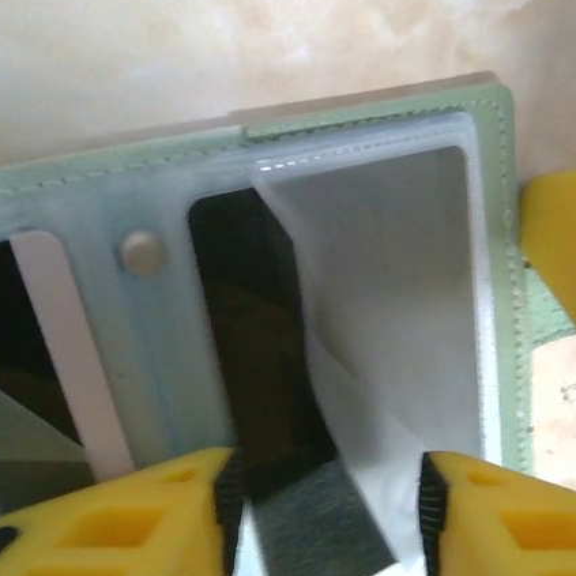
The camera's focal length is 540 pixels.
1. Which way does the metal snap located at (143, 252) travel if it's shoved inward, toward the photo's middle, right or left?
right
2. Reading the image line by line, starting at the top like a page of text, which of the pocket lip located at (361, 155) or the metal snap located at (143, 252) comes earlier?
the pocket lip
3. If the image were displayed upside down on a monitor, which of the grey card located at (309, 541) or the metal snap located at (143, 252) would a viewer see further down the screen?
the metal snap
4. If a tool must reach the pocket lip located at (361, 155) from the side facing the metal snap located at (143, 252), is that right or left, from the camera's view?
left
